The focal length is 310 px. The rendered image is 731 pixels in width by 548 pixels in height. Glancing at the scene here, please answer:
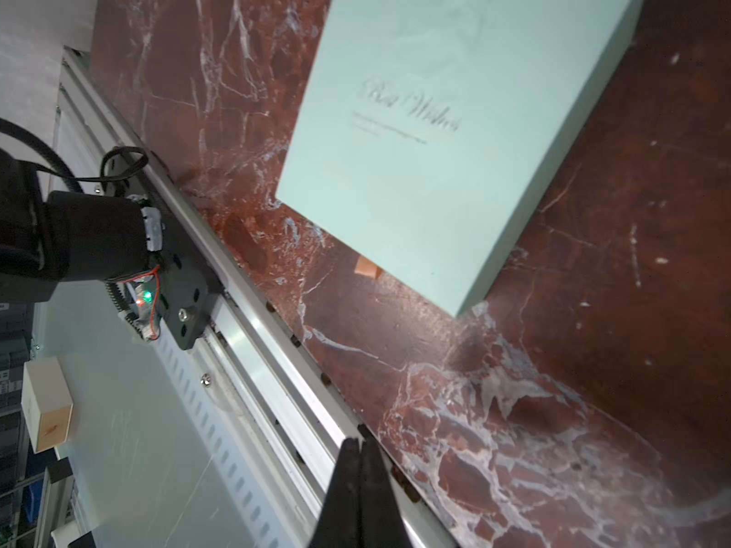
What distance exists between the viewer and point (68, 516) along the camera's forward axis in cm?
51.7

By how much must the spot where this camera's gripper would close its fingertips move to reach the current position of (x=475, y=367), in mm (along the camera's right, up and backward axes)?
(48, 15, -35)

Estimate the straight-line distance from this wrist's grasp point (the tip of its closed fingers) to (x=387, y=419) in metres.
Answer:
0.064

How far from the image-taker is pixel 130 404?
12.82 inches

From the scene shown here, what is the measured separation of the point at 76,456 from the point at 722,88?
0.726 metres

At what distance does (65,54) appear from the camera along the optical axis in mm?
379

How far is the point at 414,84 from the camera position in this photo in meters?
0.098

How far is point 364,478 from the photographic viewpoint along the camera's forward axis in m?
0.075

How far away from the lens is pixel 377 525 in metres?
0.062

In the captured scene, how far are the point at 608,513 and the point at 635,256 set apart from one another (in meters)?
0.083

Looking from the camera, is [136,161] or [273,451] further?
[136,161]

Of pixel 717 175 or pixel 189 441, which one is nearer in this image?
pixel 717 175

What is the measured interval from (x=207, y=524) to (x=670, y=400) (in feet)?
1.036

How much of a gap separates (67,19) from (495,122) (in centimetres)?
55.0

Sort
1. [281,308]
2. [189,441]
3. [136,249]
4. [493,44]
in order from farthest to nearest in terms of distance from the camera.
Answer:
[189,441]
[136,249]
[281,308]
[493,44]

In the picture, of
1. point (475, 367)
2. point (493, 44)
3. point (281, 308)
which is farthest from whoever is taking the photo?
point (281, 308)

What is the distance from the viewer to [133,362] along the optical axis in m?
0.313

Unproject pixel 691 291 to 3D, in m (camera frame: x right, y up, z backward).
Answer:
(0.096, -0.005, -0.094)

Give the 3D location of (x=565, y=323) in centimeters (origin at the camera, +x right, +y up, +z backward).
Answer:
(7.0, -1.6, -11.1)

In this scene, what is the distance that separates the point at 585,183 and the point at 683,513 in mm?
101

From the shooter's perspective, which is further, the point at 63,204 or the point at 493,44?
the point at 63,204

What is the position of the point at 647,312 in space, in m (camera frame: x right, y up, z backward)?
(0.088, -0.011, -0.099)

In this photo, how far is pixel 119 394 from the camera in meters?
0.341

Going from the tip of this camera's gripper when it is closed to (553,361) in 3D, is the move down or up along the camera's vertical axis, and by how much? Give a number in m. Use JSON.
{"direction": "up", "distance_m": 0.021}

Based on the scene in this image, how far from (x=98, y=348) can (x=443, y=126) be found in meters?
0.466

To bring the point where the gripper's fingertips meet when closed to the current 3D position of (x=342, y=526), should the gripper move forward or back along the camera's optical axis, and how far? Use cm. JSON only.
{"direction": "back", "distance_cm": 3.3}

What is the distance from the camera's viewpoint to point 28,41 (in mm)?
356
